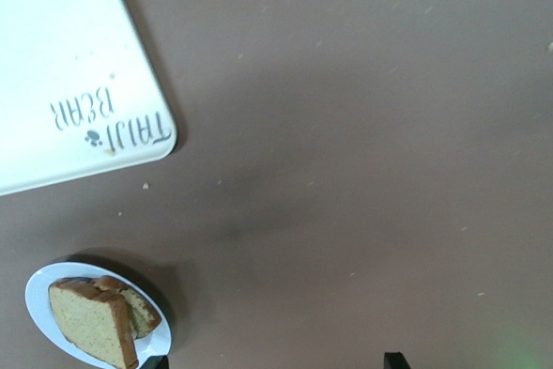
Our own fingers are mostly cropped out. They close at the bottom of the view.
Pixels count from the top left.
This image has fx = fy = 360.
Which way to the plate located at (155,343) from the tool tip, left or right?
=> Left.
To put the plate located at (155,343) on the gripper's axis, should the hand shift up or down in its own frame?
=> Down.
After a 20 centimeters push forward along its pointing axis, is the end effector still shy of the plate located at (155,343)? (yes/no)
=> Yes.
